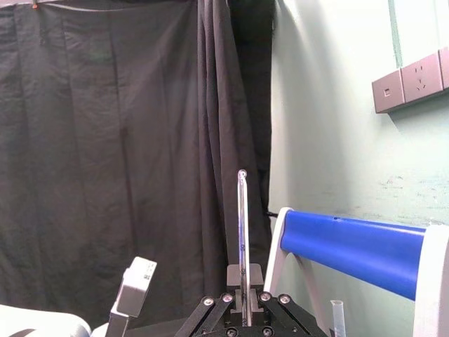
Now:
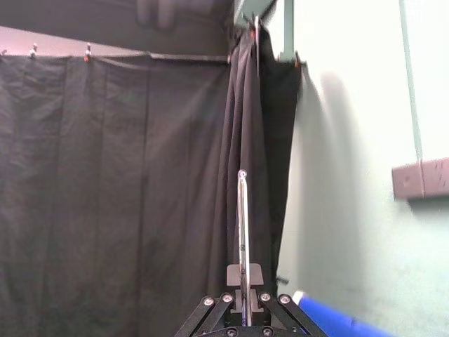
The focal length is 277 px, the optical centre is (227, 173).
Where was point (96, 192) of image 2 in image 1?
[75, 151]
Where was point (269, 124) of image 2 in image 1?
[245, 59]
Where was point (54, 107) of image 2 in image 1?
[10, 66]
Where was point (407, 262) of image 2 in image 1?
[390, 173]
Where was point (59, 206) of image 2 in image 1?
[40, 170]
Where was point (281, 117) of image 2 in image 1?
[258, 50]
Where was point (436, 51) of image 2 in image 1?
out of view
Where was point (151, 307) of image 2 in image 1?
[150, 255]
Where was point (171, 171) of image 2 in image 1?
[150, 121]
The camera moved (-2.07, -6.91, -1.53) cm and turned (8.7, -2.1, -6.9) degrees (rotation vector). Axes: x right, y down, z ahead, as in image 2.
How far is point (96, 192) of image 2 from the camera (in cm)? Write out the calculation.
In image 1: (75, 151)
Lens distortion: small
With the camera's turn undone = (75, 151) rotated by (-8.7, 2.1, 6.9) degrees = (90, 176)
Disparity in y = 176 - 192 = -16 px
Pixels from centre = 176 - 173 = 3 px
Depth = (focal length · move down - pixels from centre · move ahead) / disparity = (277 · (-6.91) - 3 · (-1.53)) / (-16) = (-1914.07 - (-4.59)) / (-16) = -1909.48 / (-16) = 119.3 cm
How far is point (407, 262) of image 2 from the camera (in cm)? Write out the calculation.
In image 1: (390, 173)
Lens distortion: small
With the camera's turn undone = (390, 173) rotated by (-8.7, 2.1, 6.9) degrees = (403, 237)
Disparity in y = 237 - 262 = -25 px
Pixels from centre = 237 - 173 = 64 px
Depth = (focal length · move down - pixels from centre · move ahead) / disparity = (277 · (-6.91) - 64 · (-1.53)) / (-25) = (-1914.07 - (-97.92)) / (-25) = -1816.15 / (-25) = 72.6 cm
